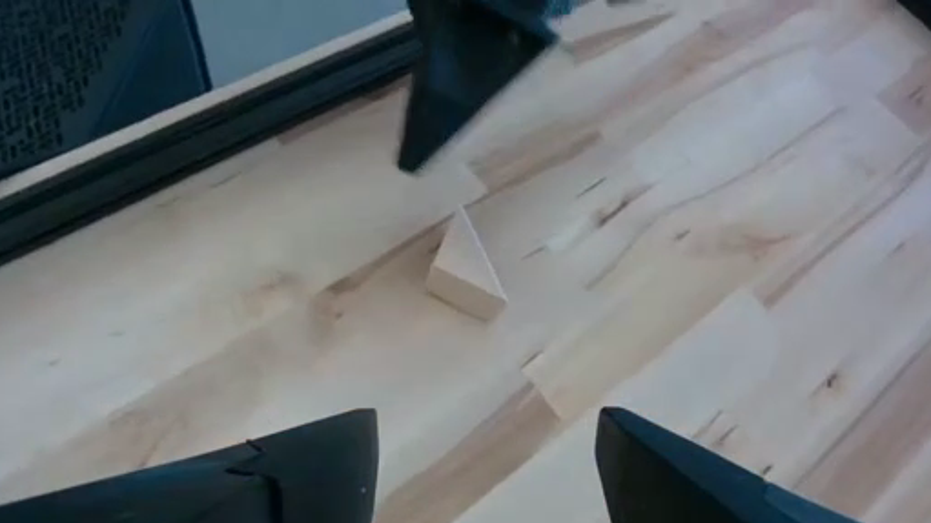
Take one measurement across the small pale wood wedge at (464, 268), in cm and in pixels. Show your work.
Physical size ≈ 3.5 cm
Edge pixels: (427, 287), (487, 257)
Size in pixels = √((487 - 427)² + (287 - 257)²) = 67 px
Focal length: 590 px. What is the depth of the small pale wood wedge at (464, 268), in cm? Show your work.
Distance from the camera = focal length · physical size / size in pixels = 590 · 3.5 / 67 = 30.8 cm
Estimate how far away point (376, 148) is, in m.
0.35
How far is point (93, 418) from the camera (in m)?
0.27
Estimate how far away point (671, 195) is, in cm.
36.9
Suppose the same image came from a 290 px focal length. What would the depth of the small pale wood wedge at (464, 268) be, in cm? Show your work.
Distance from the camera = focal length · physical size / size in pixels = 290 · 3.5 / 67 = 15.1 cm
